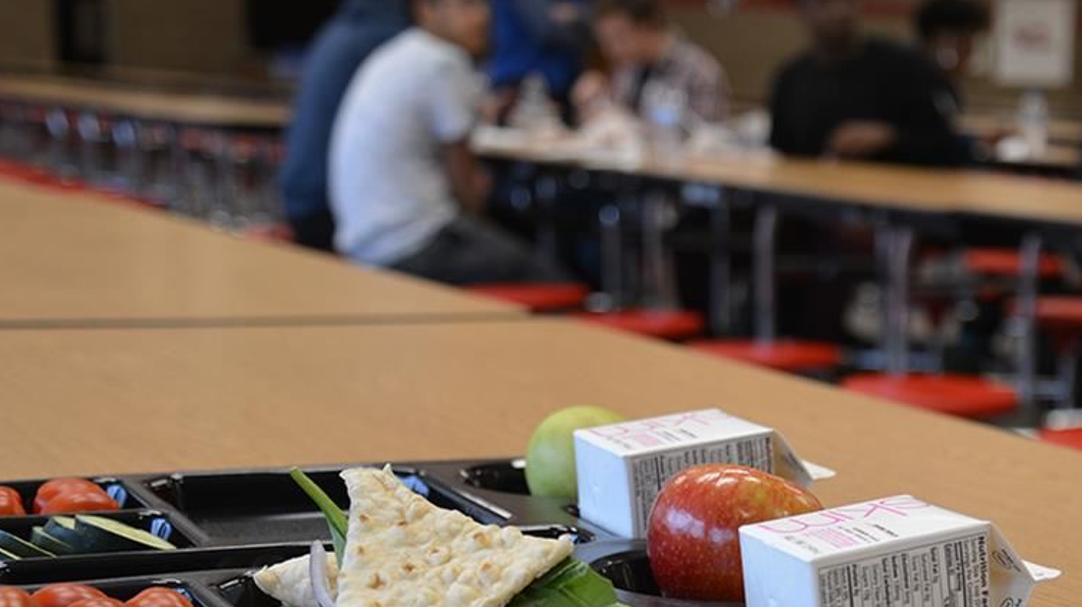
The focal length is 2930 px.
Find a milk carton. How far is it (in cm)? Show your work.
Position in the image: (883, 583)
Edge pixels: (745, 577), (1052, 577)
Size in the image = 1052 - 745 = 307 px
True size ≈ 10.7 cm
Depth = focal length × true size / size in the image = 2930 × 10.7 / 307 = 102.1 cm
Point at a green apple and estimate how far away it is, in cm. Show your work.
Position in the image: (561, 448)
Edge pixels: (533, 493), (588, 405)
Size in the image = √((588 - 533)² + (493 - 405)²) = 104 px
True size ≈ 4.5 cm
Depth = focal length × true size / size in the image = 2930 × 4.5 / 104 = 126.8 cm
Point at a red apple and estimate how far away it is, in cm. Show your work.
Position in the image: (714, 527)
Edge pixels: (655, 579), (777, 476)
Size in the image = √((777 - 655)² + (579 - 476)²) = 160 px
True size ≈ 6.0 cm
Depth = focal length × true size / size in the image = 2930 × 6.0 / 160 = 109.9 cm
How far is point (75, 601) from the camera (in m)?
1.041
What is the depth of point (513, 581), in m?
1.010
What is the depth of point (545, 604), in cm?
102.2
